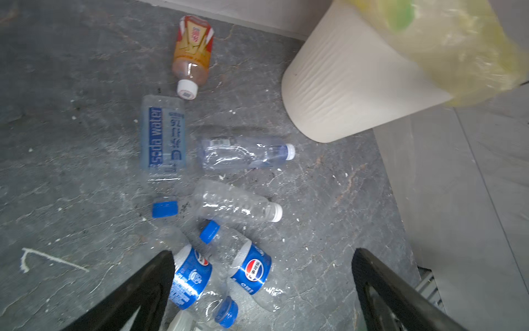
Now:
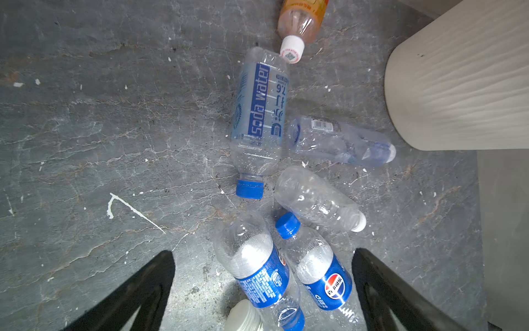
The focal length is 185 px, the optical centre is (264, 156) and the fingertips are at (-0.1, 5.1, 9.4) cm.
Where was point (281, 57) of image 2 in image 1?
[176, 97]
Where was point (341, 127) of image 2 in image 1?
[238, 140]
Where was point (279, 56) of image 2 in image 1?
[173, 97]
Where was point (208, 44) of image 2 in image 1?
[112, 98]
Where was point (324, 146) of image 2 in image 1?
[227, 158]
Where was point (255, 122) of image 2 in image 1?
[155, 153]
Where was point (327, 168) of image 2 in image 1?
[244, 176]
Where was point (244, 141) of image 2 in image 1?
[149, 170]
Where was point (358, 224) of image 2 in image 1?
[274, 215]
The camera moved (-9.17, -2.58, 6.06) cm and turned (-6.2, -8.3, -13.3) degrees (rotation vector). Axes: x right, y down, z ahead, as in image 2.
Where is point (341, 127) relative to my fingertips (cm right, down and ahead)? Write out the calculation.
Match in image 1: (238, 140)
Lens distortion: small
With the camera's turn undone = (238, 140) rotated by (6.2, 8.3, 13.3) degrees = (271, 117)
Shift in x = 271 - 341 = -70 px
Pixels from centre = 271 - 264 = 7 px
Depth = (focal length · move right - pixels from centre · move ahead) / shift = (185 · (-9.17) - 7 · 6.06) / (-70) = (-1696.45 - 42.42) / (-70) = -1738.87 / (-70) = 24.8 cm
Right of the camera ≈ 10.4 cm
Down from the camera ≈ -3.7 cm
From the fingertips = (right, down, depth) - fingertips = (10.4, -3.7, 24.8) - (-0.1, 5.1, 9.4) = (10.5, -8.8, 15.4) cm
Between the fingers? no
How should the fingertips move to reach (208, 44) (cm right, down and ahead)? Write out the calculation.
Match in image 1: (112, 98)
Lens distortion: small
With the camera's turn undone = (112, 98) rotated by (6.2, 8.3, 13.3) degrees = (164, 53)
Shift in x = 164 - 208 = -44 px
Pixels from centre = 164 - 264 = -100 px
Depth = (focal length · move right - pixels from centre · move ahead) / shift = (185 · (-9.17) - (-100) · 6.06) / (-44) = (-1696.45 - (-606)) / (-44) = -1090.45 / (-44) = 24.8 cm
Right of the camera ≈ -7.5 cm
Down from the camera ≈ -14.0 cm
From the fingertips = (right, down, depth) - fingertips = (-7.5, -14.0, 24.8) - (-0.1, 5.1, 9.4) = (-7.4, -19.1, 15.4) cm
Between the fingers? no
